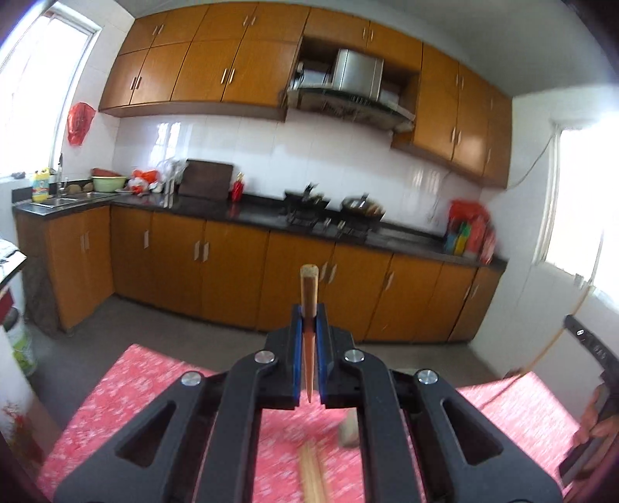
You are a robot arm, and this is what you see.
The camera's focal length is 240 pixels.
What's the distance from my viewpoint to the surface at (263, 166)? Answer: Close to 1.72 metres.
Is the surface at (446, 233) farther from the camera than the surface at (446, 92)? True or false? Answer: true
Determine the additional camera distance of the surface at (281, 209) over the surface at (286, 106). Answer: The surface at (281, 209) sits 0.31 metres further back.
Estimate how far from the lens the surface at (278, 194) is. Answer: About 1.79 metres.
